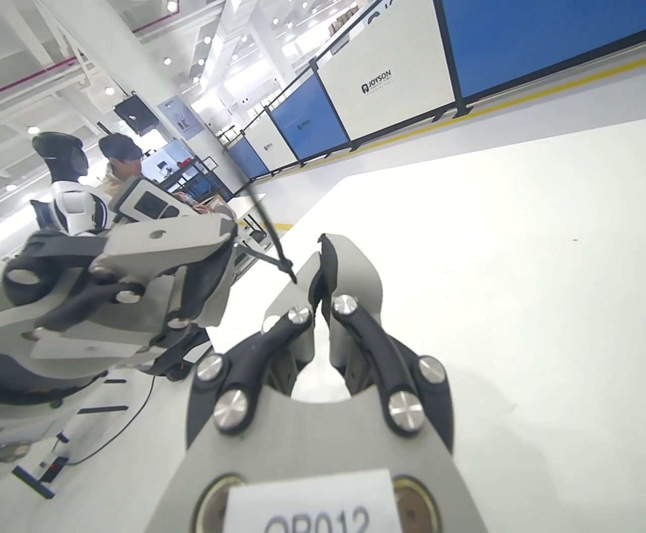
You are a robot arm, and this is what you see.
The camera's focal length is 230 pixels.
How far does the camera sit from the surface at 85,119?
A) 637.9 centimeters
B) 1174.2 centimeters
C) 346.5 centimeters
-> C)
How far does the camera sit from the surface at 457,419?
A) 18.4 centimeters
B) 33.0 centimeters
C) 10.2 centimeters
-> A)
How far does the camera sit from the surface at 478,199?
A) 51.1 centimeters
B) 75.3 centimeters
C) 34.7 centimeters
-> C)
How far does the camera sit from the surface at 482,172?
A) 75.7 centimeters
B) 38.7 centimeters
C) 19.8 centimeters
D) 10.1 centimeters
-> B)
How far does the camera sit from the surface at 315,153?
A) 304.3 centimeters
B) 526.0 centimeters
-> A)
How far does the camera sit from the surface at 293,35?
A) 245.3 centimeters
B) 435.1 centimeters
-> B)
